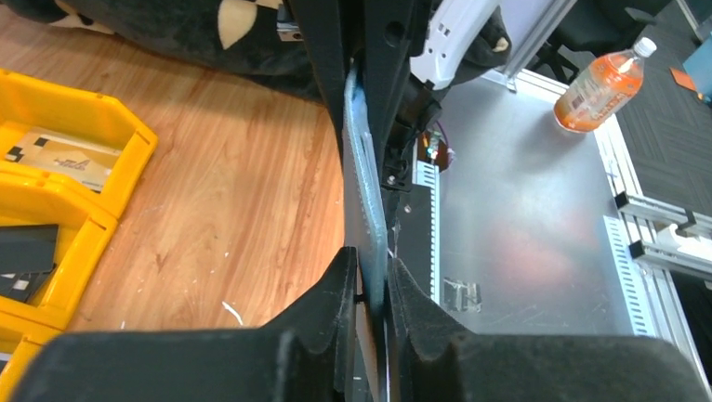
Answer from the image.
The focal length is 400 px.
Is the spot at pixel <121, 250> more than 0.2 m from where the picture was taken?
yep
